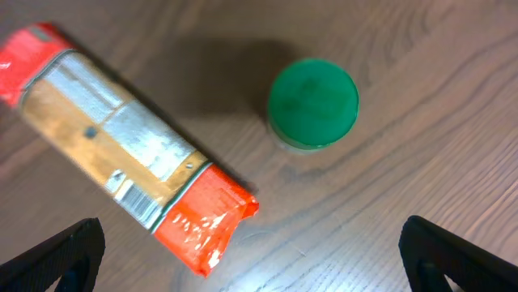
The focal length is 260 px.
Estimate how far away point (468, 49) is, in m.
0.28
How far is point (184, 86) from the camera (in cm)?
27.9
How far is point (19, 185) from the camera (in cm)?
27.2
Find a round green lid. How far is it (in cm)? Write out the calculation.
Position in the image: (313, 104)
Opposite edges: (268, 104), (358, 104)
Size in pixels = 358 - 268 = 90 px
Real size ≈ 6.5 cm
Depth = focal length · real size / size in pixels = 260 · 6.5 / 90 = 18.8 cm
